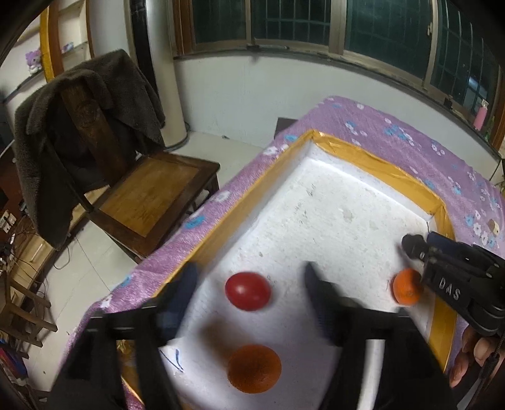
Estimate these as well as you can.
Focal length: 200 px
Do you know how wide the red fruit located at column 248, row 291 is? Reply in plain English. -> 3.2 cm wide.
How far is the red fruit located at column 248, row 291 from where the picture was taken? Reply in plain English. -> 11.8 cm from the camera.
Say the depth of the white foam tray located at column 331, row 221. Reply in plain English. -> I'd say 18.4 cm.
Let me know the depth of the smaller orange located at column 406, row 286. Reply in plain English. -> 11.5 cm.
